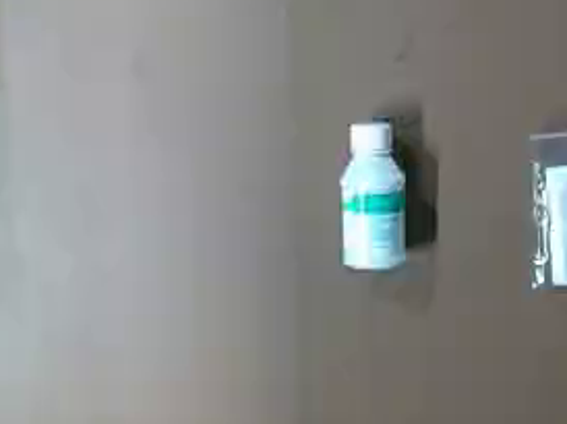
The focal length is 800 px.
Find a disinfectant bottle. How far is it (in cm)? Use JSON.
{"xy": [373, 180], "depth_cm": 54.9}
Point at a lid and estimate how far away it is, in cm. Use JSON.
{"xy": [373, 135], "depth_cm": 55.3}
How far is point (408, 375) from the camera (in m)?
0.628
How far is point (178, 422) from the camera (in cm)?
64.9
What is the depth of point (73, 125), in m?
0.592
